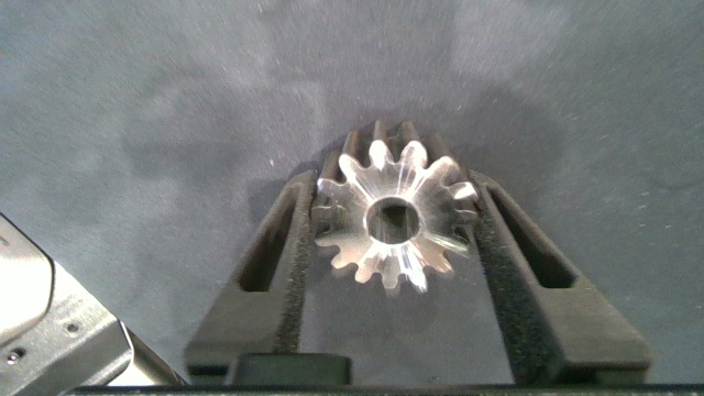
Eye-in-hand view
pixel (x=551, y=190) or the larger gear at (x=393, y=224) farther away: pixel (x=551, y=190)
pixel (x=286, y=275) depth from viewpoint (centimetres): 8
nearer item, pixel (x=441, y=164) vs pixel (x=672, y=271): pixel (x=441, y=164)
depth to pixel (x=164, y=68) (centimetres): 12
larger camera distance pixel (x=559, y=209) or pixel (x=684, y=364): pixel (x=684, y=364)
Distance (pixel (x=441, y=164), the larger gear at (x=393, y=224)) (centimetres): 2
